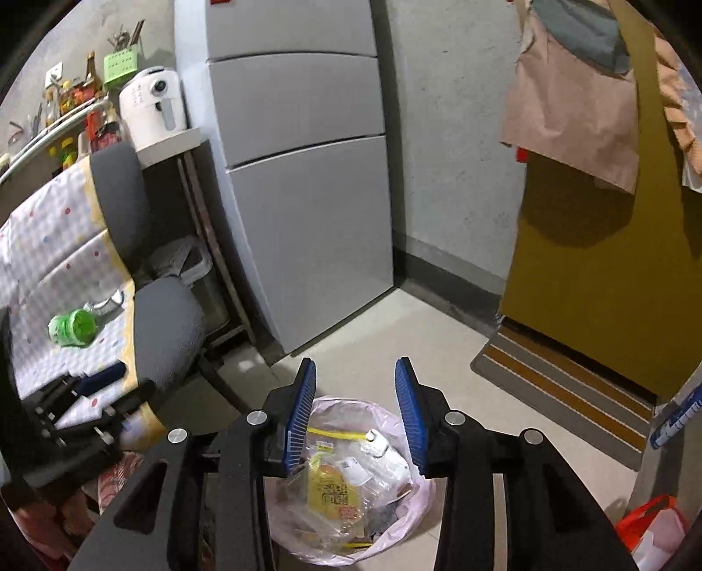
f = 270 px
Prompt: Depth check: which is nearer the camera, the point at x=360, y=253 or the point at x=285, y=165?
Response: That's the point at x=285, y=165.

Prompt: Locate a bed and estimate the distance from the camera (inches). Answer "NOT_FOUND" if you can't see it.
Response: NOT_FOUND

